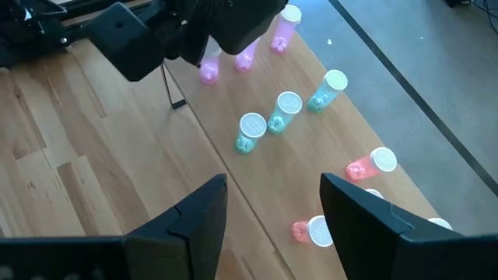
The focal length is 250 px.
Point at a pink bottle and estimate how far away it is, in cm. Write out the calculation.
Position in the image: (379, 162)
Endpoints: (368, 154), (373, 175)
Apparent size = √((373 − 368)² + (175 − 154)²) = 22 px
Actual size ≈ 2.4 cm
Distance from the camera = focal length × actual size ÷ apparent size = 250 × 2.4 ÷ 22 = 27.3 cm
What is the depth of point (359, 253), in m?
0.075
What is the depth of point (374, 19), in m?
1.885
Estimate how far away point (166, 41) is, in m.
0.213
